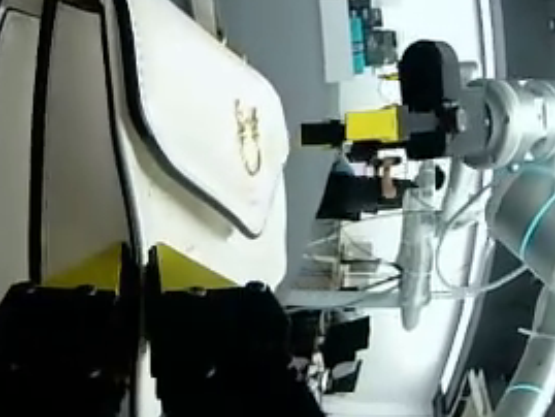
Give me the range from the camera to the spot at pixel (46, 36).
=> 4.1in.
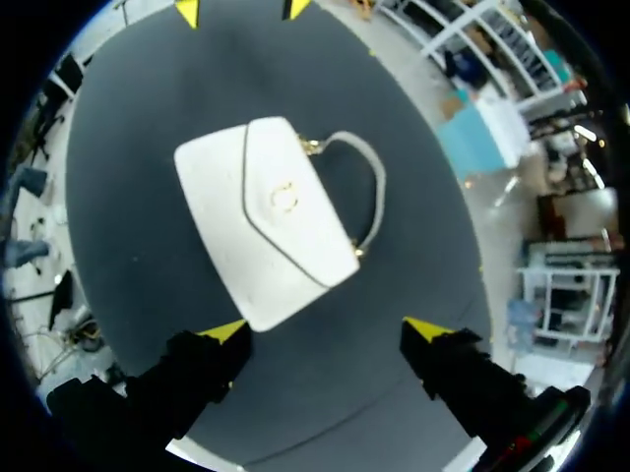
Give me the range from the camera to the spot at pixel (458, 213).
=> 14.4in.
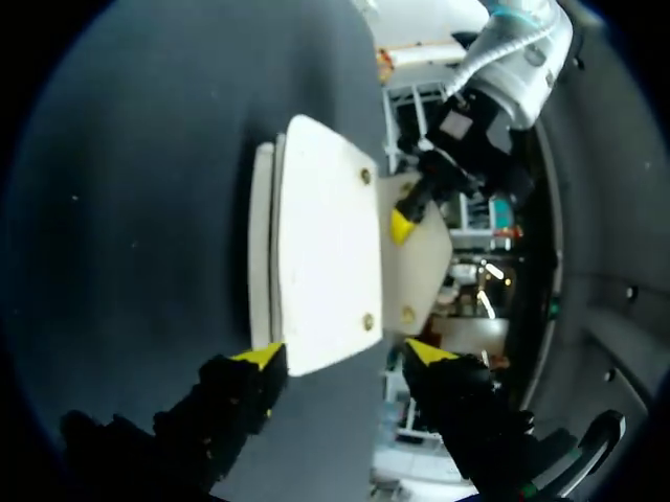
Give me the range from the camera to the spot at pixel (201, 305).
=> 5.3in.
